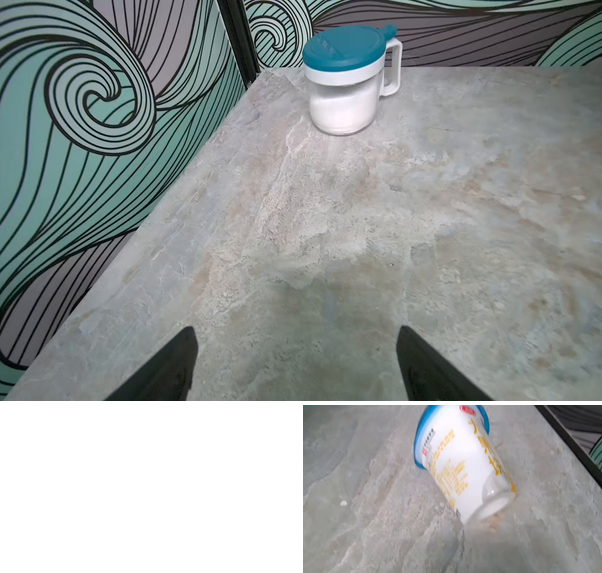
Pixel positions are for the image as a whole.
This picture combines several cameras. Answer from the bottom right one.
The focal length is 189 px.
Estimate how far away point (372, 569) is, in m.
0.187
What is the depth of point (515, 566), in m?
0.182
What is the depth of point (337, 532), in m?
0.211
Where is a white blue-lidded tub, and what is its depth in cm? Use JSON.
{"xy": [464, 459], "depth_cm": 17.3}
